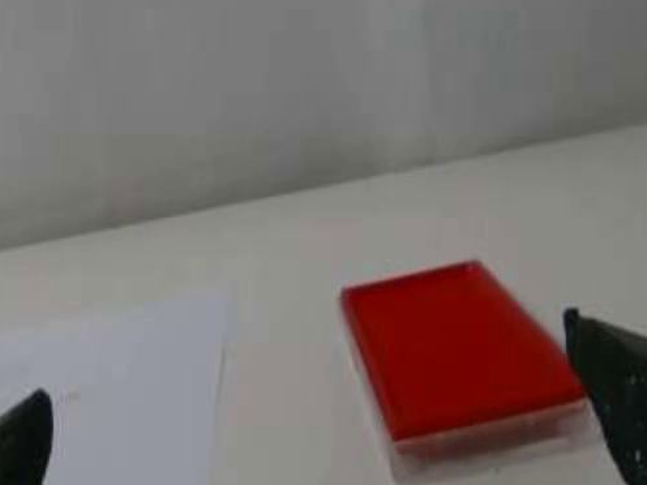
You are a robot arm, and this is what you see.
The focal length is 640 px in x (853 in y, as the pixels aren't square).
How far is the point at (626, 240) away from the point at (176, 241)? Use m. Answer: 0.363 m
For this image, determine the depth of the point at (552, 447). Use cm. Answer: 28.9 cm
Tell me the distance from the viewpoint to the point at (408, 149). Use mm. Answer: 672 mm
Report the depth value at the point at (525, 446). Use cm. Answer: 29.1 cm
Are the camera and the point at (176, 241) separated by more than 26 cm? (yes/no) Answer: yes
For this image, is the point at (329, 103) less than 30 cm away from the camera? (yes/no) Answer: no
